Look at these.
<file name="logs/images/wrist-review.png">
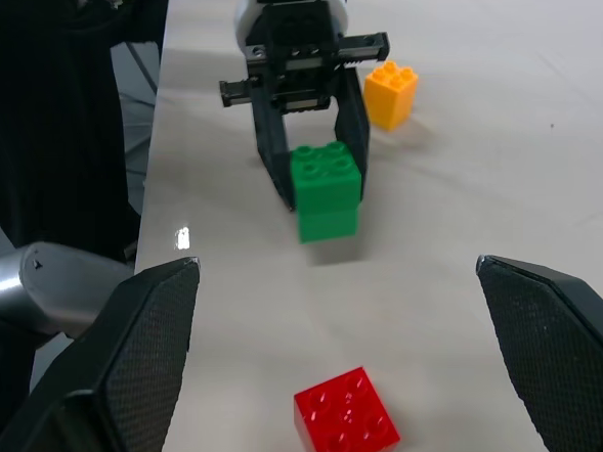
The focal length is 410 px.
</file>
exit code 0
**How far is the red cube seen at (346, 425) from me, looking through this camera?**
5.7 inches

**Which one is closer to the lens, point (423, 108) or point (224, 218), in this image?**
Point (224, 218)

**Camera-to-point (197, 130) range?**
12.5 inches

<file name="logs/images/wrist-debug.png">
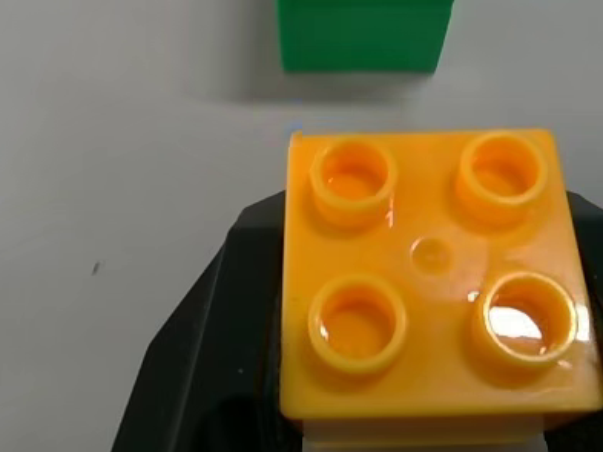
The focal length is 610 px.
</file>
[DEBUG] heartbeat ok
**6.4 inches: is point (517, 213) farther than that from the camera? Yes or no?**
No

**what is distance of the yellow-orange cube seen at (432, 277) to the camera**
2.7 inches

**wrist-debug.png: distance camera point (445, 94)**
4.5 inches

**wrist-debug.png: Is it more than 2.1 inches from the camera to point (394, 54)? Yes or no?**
Yes

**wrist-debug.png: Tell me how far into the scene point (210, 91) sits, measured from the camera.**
4.6 inches

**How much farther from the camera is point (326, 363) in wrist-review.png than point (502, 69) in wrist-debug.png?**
3.0 inches

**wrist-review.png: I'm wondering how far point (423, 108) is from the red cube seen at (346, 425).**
10.7 inches

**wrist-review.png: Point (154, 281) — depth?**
3.0 inches

